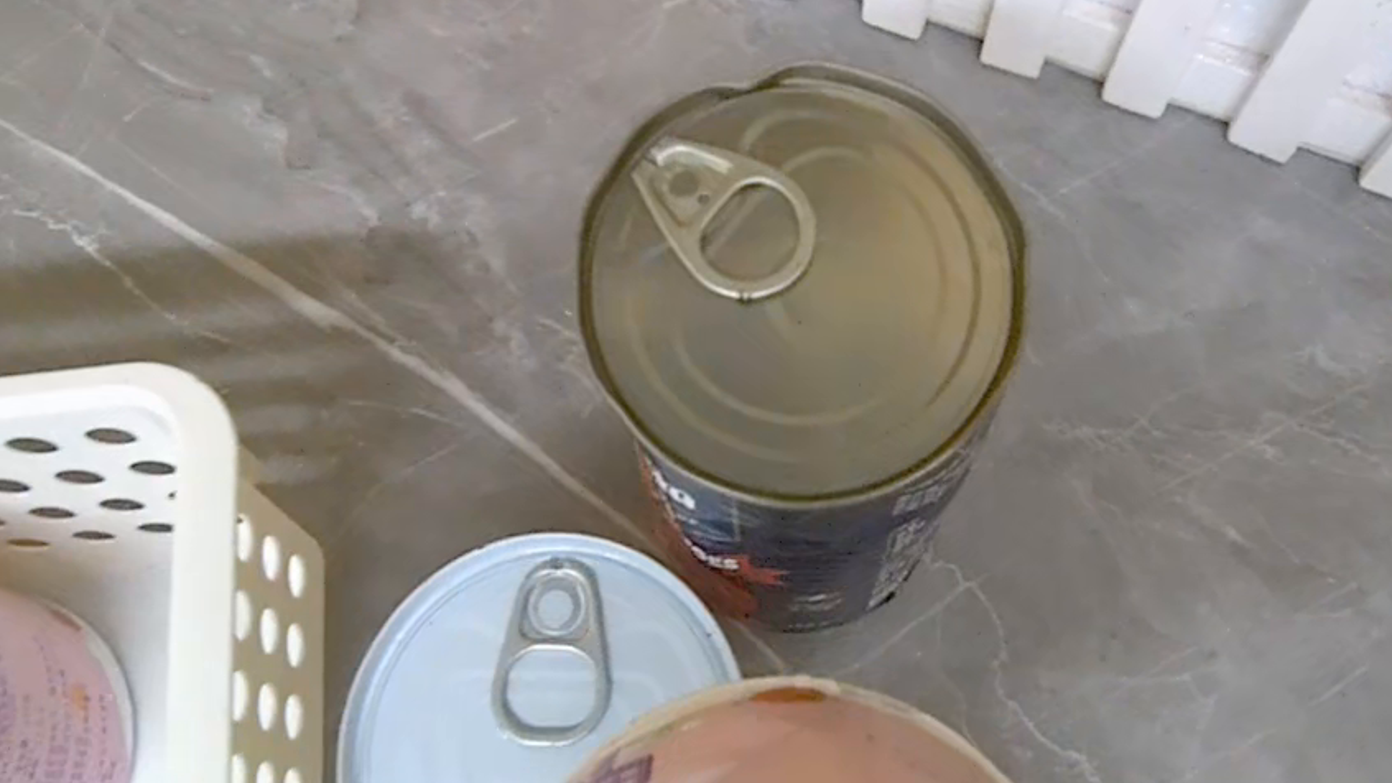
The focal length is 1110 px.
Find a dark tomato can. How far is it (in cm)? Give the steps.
Position in the image: (802, 239)
Edge pixels: (623, 416), (1024, 257)
Size in pixels = √((1024 − 623)² + (416 − 257)²) = 431 px
Real size ≈ 6.9 cm
Depth = focal length × real size ÷ size in pixels = 1110 × 6.9 ÷ 431 = 17.8 cm
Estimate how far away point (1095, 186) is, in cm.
30.7
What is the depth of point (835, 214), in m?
0.181
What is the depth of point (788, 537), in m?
0.185
